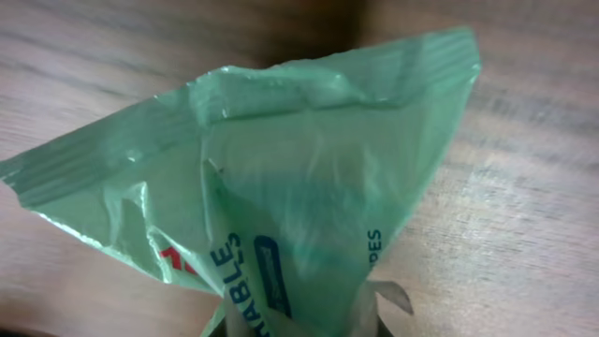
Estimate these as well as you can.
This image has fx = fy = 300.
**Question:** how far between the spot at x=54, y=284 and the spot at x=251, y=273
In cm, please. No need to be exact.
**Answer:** 20 cm

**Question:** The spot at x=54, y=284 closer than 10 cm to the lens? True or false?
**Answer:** false

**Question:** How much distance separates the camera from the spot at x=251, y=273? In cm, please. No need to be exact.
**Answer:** 8 cm

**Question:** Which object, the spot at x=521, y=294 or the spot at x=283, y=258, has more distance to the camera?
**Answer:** the spot at x=521, y=294

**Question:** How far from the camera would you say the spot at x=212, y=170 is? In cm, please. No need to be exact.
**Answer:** 8 cm

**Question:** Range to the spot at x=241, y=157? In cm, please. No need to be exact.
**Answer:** 8 cm

